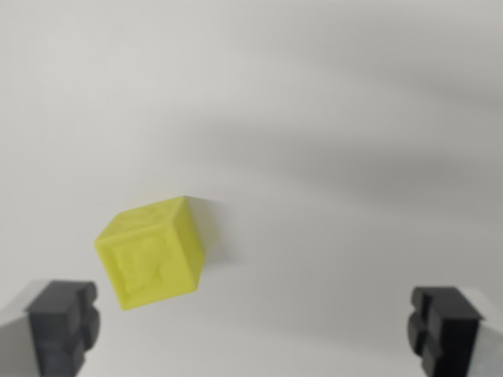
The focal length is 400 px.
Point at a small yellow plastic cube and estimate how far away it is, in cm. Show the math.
Location: (149, 247)
Opposite edges: (105, 266), (199, 240)
Span in pixels = sqrt((199 - 105)**2 + (266 - 240)**2) = 98 px
Physical span ~ 7.0 cm
Depth = focal length * physical span / span in pixels = 400 * 7.0 / 98 = 28.6 cm
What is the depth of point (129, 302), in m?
0.274
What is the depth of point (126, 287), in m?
0.272
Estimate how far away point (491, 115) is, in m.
0.297
